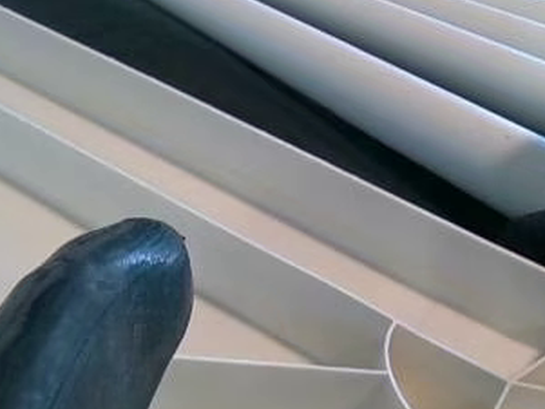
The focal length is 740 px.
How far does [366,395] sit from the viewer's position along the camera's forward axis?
21.0 cm

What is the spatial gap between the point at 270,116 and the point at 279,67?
0.041 metres

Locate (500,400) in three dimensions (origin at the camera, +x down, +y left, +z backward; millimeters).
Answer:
(58, -67, -209)

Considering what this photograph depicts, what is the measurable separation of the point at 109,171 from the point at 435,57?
195 mm

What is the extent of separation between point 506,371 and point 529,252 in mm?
62

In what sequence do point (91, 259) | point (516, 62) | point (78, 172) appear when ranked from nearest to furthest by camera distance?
point (91, 259) < point (78, 172) < point (516, 62)

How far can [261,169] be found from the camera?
12.17 inches

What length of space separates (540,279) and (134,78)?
194 mm

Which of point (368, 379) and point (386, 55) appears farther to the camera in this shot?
point (386, 55)

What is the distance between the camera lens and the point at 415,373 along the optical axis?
22.4 cm

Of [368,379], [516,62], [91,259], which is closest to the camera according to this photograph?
[91,259]

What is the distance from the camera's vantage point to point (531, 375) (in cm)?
22.7

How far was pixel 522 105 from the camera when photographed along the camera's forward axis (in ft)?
1.158

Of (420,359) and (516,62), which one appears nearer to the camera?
(420,359)

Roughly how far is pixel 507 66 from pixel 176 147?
0.565ft

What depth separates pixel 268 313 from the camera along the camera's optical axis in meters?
0.250

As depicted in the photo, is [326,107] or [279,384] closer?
[279,384]

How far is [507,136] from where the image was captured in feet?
1.034

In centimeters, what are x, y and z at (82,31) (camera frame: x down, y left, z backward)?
(-9.6, 10.4, -41.3)

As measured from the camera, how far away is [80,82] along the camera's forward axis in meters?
0.343

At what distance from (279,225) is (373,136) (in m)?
0.095

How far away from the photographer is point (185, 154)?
12.66 inches

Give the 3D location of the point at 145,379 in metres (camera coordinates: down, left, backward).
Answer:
(0.021, 0.015, -0.089)
